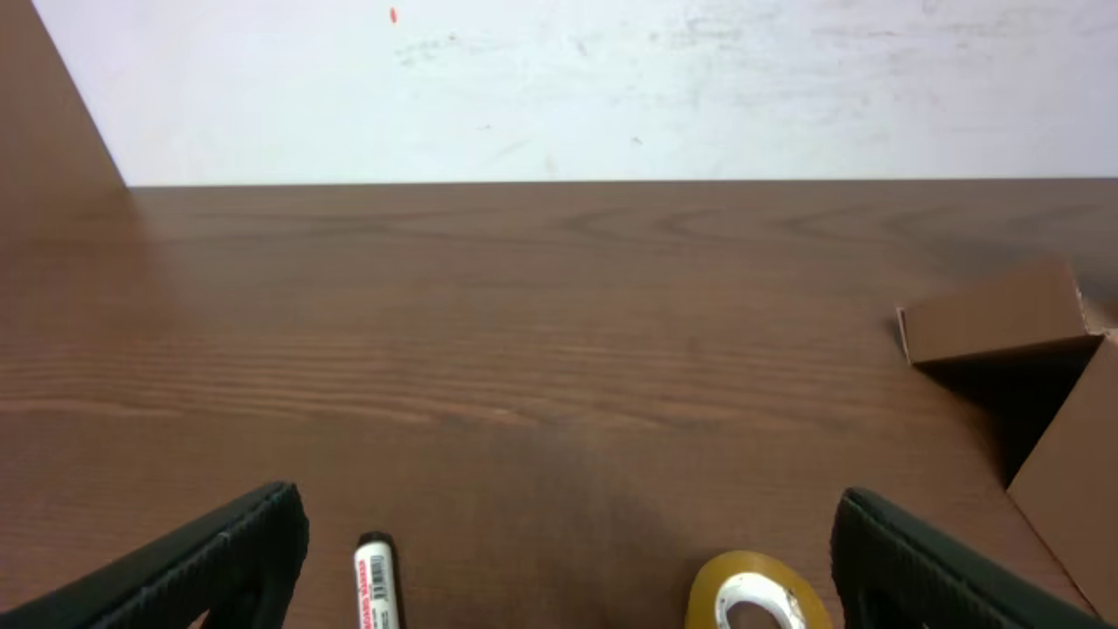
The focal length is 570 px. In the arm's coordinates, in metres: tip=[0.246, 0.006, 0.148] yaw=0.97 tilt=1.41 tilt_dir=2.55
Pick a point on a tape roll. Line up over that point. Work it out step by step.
Tape roll: pixel (743, 577)
Spot straight below the gripper: below the image
Error right in the image ≈ 0.070 m
Error up in the image ≈ 0.070 m
Image right, in the arm's axes = (cos(yaw), sin(yaw)) = (cos(0.97), sin(0.97)) = (0.565, 0.825)
Image up, in the arm's axes = (-sin(yaw), cos(yaw)) = (-0.825, 0.565)
Move = error right * image right + error up * image up = 0.070 * (0.565, 0.825) + 0.070 * (-0.825, 0.565) = (-0.018, 0.097) m
Target = tip + move = (0.246, 0.006) + (-0.018, 0.097) = (0.228, 0.103) m
Distance to move = sqrt((-0.018)^2 + 0.097^2) = 0.099 m
Lined up to begin with (within 0.02 m)? 0.099 >= 0.02, so no
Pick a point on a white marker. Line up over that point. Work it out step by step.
White marker: pixel (374, 558)
Spot straight below the gripper: below the image
Error right in the image ≈ -0.088 m
Error up in the image ≈ 0.084 m
Image right, in the arm's axes = (cos(yaw), sin(yaw)) = (cos(0.97), sin(0.97)) = (0.565, 0.825)
Image up, in the arm's axes = (-sin(yaw), cos(yaw)) = (-0.825, 0.565)
Move = error right * image right + error up * image up = -0.088 * (0.565, 0.825) + 0.084 * (-0.825, 0.565) = (-0.119, -0.025) m
Target = tip + move = (0.246, 0.006) + (-0.119, -0.025) = (0.127, -0.019) m
Distance to move = sqrt((-0.119)^2 + (-0.025)^2) = 0.122 m
Lined up to begin with (within 0.02 m)? 0.122 >= 0.02, so no
